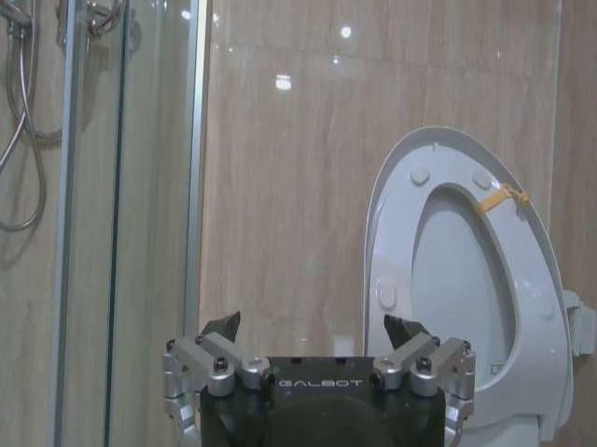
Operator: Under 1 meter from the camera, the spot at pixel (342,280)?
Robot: Yes.
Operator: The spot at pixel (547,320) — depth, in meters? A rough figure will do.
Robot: The camera is 0.55 meters from the spot at pixel (547,320).
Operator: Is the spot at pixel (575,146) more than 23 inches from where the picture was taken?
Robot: Yes.
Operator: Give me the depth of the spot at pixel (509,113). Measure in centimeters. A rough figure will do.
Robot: The camera is 92 centimeters from the spot at pixel (509,113).
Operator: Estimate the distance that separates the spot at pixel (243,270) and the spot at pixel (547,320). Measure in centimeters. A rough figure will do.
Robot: ~67 centimeters
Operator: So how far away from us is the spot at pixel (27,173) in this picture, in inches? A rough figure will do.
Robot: It's about 34 inches away.
